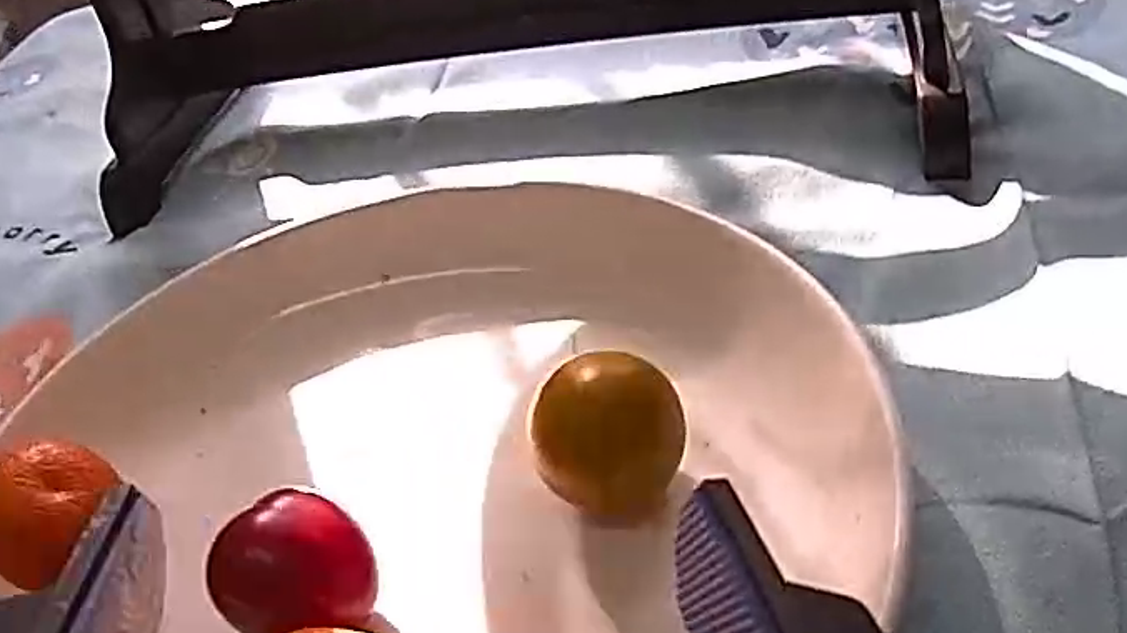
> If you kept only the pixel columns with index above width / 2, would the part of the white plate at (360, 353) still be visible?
no
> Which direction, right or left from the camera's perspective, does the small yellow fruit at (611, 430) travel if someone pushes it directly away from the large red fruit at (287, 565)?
right
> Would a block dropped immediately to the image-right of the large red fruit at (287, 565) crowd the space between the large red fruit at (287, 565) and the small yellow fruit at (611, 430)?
yes
